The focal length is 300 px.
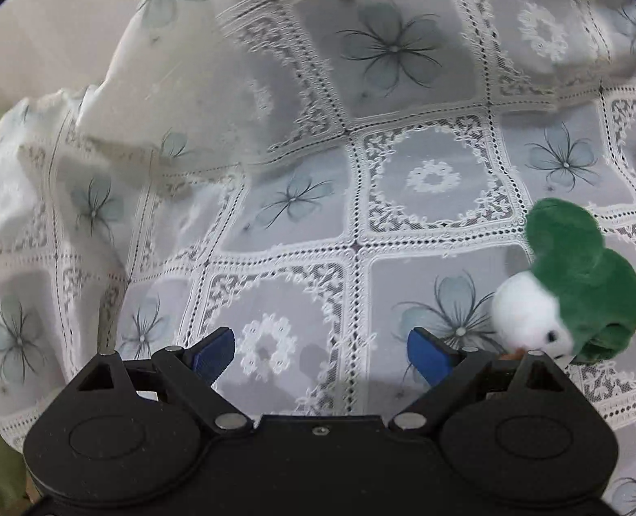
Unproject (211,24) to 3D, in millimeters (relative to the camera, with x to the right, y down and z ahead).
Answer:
(-79, -172, 164)

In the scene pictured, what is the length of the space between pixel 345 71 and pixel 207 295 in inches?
7.93

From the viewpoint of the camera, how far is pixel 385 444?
5.3cm

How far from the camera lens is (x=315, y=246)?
22.1 cm

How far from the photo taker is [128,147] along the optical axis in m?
0.249

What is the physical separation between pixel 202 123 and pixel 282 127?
0.250ft

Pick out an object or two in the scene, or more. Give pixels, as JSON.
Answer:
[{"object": "lace cloth", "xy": [433, 179]}]

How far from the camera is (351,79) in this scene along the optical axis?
0.656 ft

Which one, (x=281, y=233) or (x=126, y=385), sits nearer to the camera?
(x=126, y=385)

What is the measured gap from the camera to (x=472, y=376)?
75 mm

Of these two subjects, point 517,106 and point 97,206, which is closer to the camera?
point 517,106

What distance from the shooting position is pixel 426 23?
14.8 centimetres

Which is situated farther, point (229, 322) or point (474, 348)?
point (229, 322)

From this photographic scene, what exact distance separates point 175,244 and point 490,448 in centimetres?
29.9

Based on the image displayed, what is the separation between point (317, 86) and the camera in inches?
8.21

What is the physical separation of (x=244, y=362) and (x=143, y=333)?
109 millimetres

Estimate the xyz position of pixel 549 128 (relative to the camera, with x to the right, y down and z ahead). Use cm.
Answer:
(19.8, -11.3, 18.7)

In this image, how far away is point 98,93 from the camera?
174mm
